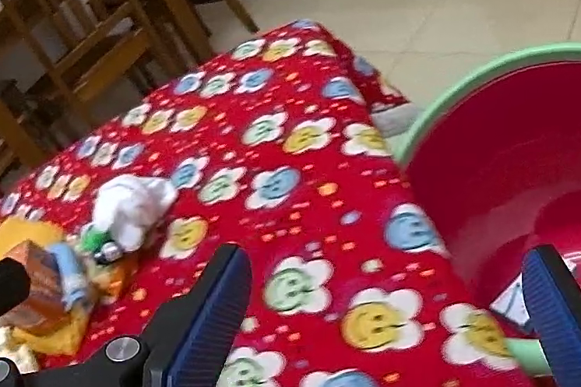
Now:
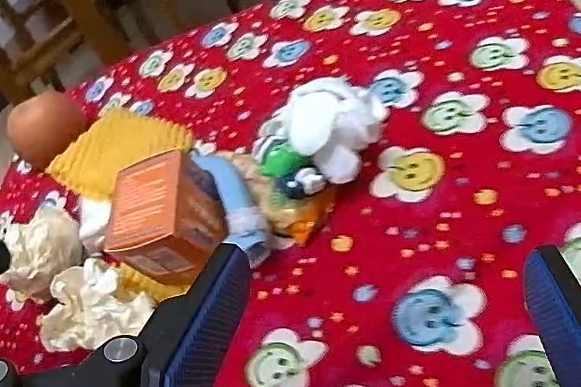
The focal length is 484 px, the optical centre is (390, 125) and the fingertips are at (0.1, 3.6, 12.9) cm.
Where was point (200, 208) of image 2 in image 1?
[44, 278]
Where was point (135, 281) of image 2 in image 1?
[17, 335]
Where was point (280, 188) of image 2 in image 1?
[94, 258]
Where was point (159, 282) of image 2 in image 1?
[30, 333]
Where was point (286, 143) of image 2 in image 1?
[93, 227]
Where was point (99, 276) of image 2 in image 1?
out of view
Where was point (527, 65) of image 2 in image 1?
[280, 135]
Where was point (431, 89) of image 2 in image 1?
[211, 169]
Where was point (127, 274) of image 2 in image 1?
[11, 330]
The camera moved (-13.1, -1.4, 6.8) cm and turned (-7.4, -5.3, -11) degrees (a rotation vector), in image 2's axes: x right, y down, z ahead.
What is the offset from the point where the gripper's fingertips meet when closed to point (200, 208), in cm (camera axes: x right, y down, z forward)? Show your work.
Same point in image 1: (44, 278)
Lens distortion: too large to triangulate
Depth by eye ≈ 21.3 cm
Right of the camera ≈ -9.0 cm
Down from the camera ≈ 3.9 cm
From the fingertips = (right, down, depth) - fingertips = (-9.0, 3.9, 21.3) - (0.1, 3.6, 12.9) = (-9.1, 0.3, 8.4) cm
Between the fingers? no
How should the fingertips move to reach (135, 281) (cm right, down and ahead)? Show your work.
Same point in image 1: (17, 335)
Lens distortion: too large to triangulate
Depth by eye ≈ 23.1 cm
Right of the camera ≈ -14.1 cm
Down from the camera ≈ 8.7 cm
From the fingertips = (right, down, depth) - fingertips = (-14.1, 8.7, 23.1) - (0.1, 3.6, 12.9) = (-14.2, 5.1, 10.2) cm
Between the fingers? no
